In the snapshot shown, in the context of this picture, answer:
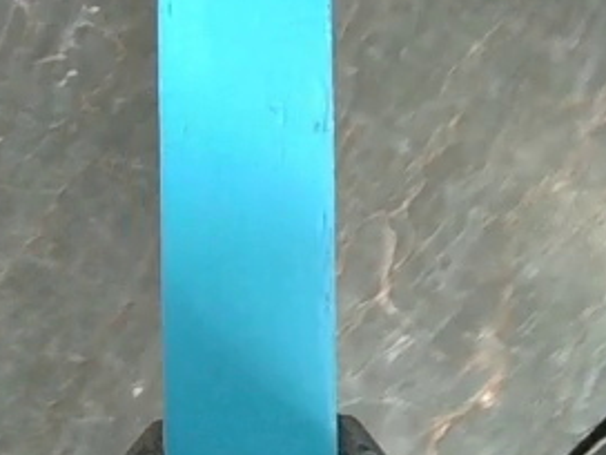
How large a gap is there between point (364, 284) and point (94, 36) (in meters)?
0.171

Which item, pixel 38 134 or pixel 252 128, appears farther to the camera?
pixel 38 134

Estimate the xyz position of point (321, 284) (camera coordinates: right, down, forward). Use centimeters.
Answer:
(0.2, 0.6, 10.3)

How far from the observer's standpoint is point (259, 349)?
0.102 meters

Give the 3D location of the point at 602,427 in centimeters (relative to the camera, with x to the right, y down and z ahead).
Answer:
(13.6, 9.1, 43.6)

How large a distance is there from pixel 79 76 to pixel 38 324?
0.118 m

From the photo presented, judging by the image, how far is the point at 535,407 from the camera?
17.10 inches

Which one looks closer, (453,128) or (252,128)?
(252,128)

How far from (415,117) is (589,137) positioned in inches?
3.05

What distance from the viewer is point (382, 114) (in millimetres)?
446

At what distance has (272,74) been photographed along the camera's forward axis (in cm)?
10.3

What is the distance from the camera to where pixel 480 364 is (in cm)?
43.7

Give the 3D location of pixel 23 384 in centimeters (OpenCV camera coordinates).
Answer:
(-13.4, 7.5, 45.0)

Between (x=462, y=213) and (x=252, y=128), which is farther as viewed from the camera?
(x=462, y=213)

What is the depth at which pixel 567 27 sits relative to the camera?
1.450 feet

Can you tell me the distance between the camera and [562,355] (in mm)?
435

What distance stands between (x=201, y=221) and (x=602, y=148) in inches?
14.45

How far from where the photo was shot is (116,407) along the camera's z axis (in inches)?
17.59

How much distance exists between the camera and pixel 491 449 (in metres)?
0.435

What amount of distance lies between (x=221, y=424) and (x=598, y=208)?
0.364 metres

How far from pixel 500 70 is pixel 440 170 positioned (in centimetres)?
5.2
